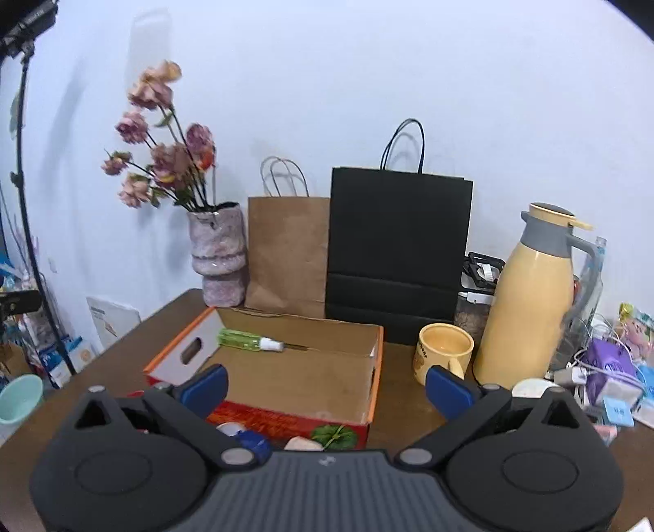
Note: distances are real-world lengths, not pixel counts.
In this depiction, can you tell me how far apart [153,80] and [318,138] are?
0.363m

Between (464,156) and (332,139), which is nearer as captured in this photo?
(464,156)

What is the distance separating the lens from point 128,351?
1.750 ft

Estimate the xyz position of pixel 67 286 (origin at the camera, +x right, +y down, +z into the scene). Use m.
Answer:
(-1.359, -0.048, 1.145)

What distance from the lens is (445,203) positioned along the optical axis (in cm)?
47.0

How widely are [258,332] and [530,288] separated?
483mm

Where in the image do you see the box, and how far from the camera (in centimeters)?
(196,346), 50.2 centimeters

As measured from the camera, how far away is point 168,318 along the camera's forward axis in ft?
2.170

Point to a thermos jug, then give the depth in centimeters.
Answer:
[531, 299], 36.7 centimeters

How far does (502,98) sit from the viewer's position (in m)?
0.439

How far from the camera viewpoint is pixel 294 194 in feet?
2.142

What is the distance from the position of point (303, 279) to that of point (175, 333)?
0.310 meters

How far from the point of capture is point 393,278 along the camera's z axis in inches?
21.68

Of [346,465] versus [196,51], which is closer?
[346,465]

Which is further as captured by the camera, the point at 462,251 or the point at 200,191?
the point at 200,191

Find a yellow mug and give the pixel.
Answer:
[444,352]

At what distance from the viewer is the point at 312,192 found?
640 millimetres

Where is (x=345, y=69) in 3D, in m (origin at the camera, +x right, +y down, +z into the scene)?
(0.035, -0.469, 0.502)

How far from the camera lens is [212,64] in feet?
1.818

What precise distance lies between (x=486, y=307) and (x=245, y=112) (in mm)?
668
